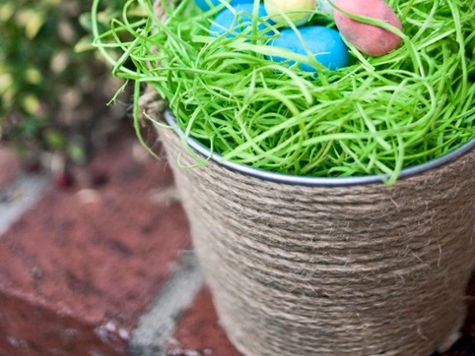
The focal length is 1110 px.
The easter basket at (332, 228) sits 363 millimetres from the camera.
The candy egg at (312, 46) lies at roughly 388 millimetres from the camera.
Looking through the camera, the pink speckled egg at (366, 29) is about 384 millimetres away.
